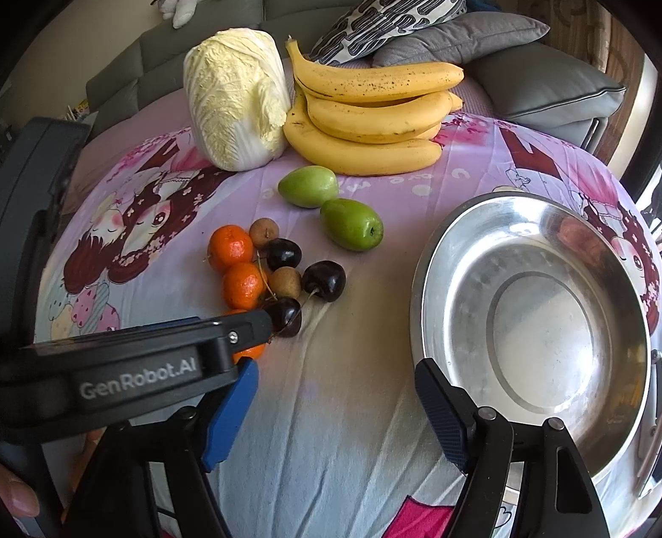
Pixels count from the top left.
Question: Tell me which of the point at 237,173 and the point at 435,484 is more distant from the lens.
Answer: point at 237,173

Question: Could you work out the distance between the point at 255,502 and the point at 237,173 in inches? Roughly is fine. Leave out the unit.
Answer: 13

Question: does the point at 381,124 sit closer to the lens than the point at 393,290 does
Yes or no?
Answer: no

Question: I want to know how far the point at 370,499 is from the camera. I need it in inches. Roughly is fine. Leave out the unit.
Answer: 4

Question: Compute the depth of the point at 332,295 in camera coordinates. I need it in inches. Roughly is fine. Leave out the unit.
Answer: 7

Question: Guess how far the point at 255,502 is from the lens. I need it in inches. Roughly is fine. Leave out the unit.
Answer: 4

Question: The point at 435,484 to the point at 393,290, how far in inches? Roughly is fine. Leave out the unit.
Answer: 5

